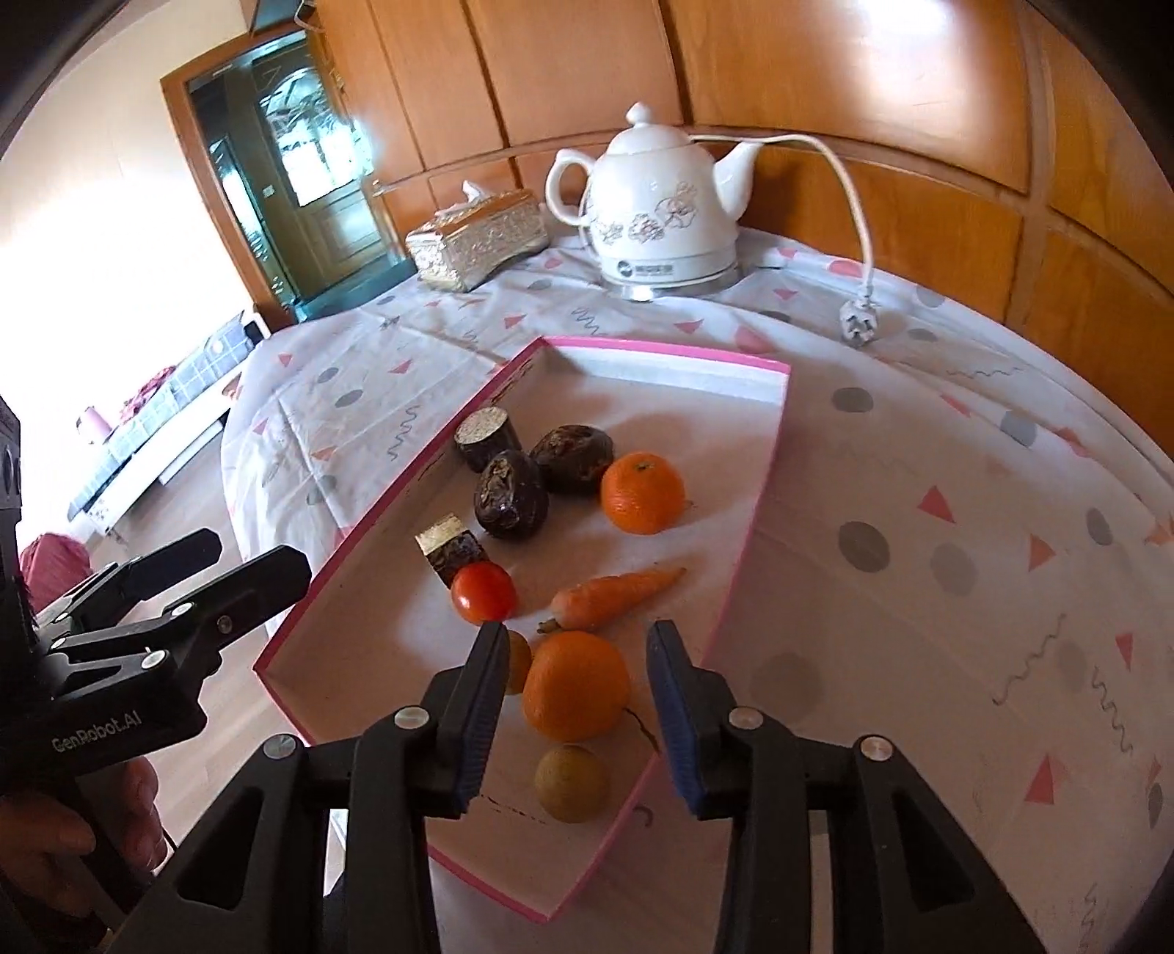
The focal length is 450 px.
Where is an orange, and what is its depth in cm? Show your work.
Position in the image: (577, 690)
Edges: (528, 674), (627, 702)
Apparent span = √((627 - 528)² + (702 - 674)²) = 103 px
Actual span ≈ 3.5 cm
Distance from the camera = focal length · actual span / apparent span = 450 · 3.5 / 103 = 15.3 cm
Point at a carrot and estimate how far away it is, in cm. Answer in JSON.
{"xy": [588, 604], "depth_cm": 18.1}
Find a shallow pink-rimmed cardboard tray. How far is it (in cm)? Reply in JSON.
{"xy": [360, 647], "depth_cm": 21.0}
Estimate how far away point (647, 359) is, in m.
0.292
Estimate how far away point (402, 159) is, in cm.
83.5
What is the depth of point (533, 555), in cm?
22.7
